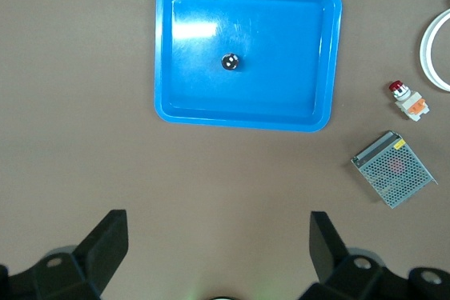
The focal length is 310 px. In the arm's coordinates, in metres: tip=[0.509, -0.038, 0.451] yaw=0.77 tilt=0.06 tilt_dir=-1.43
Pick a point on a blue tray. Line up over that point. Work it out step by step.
Blue tray: pixel (244, 119)
Going straight down, the gripper lands at: (240, 112)
Error right in the picture: about 0.008 m
Error up in the picture: about -0.012 m
Picture right, in the arm's axes = (cos(yaw), sin(yaw)) = (cos(0.77), sin(0.77)) = (0.718, 0.696)
Picture up, in the arm's axes = (-sin(yaw), cos(yaw)) = (-0.696, 0.718)
Move = error right * picture right + error up * picture up = 0.008 * (0.718, 0.696) + (-0.012) * (-0.696, 0.718) = (0.014, -0.003) m
Target = tip + move = (0.509, -0.038) + (0.014, -0.003) = (0.523, -0.041) m
Length of the move = sqrt(0.014^2 + (-0.003)^2) = 0.014 m
Lined up before the move (within 0.02 m)? 0.014 < 0.02, so yes
